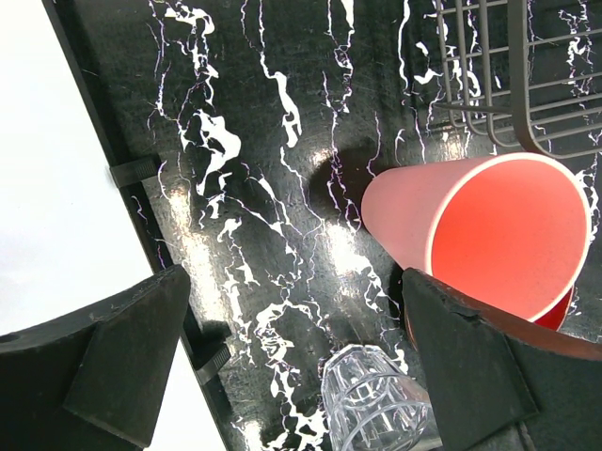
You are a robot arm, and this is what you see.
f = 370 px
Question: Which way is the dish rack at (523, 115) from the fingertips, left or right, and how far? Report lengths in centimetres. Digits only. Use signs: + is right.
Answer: 10.7

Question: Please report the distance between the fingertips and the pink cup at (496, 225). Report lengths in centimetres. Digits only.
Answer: 14.2

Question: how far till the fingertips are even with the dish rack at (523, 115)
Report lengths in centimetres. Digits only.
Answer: 7.2

